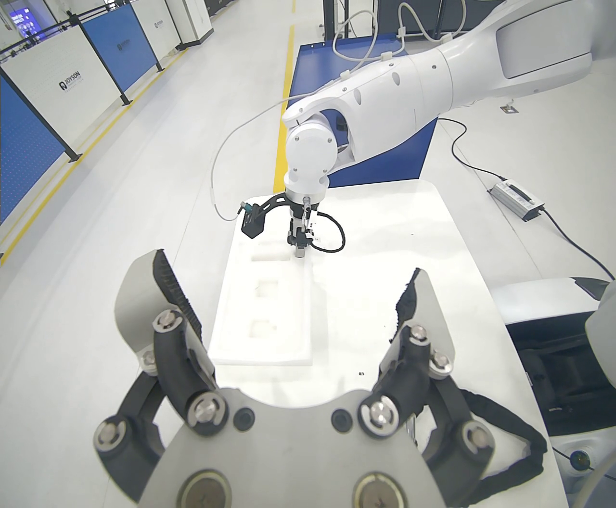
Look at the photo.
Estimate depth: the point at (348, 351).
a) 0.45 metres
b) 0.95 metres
a

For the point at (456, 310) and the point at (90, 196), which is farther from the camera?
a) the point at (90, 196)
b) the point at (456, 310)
a

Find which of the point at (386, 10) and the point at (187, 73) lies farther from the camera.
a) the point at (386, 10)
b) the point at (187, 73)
b

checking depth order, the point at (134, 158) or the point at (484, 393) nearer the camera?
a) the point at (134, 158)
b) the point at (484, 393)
b

